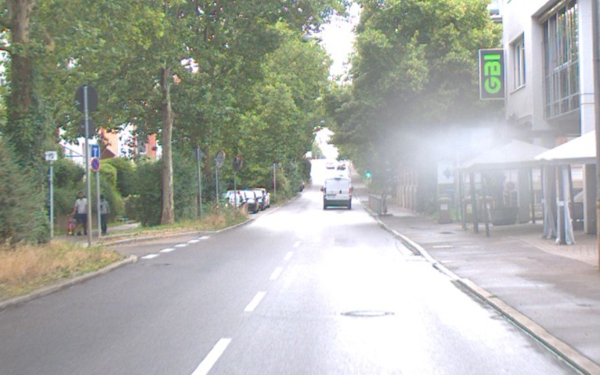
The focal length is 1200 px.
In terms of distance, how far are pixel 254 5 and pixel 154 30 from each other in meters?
21.4

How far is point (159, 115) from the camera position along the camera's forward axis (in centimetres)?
5184

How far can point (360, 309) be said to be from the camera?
1549cm

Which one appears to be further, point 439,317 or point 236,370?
point 439,317

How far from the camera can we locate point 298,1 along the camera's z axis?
5530 cm

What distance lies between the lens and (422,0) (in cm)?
6121

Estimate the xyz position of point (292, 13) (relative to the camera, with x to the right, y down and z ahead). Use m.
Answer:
(-0.32, -8.00, 58.04)

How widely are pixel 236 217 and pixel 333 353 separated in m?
46.2

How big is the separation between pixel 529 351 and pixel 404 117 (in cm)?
4998

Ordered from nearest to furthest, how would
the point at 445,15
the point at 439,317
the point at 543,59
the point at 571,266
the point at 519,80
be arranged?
the point at 439,317 → the point at 571,266 → the point at 543,59 → the point at 519,80 → the point at 445,15

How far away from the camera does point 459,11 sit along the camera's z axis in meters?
60.8

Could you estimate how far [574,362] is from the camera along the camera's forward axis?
412 inches

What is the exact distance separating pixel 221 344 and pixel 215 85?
44.0m

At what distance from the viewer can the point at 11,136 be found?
20647 mm

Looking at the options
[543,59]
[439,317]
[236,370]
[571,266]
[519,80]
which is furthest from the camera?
[519,80]

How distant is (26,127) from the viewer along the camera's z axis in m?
25.1

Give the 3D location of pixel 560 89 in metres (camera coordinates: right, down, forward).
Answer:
(7.84, -2.80, 35.87)

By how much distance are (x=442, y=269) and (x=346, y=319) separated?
8895mm

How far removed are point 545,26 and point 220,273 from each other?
2011 centimetres

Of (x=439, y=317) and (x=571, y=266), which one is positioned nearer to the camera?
(x=439, y=317)

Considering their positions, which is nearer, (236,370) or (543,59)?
(236,370)

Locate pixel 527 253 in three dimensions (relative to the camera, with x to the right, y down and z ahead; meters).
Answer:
(4.90, 1.37, 25.77)

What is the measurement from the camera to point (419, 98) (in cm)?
6118
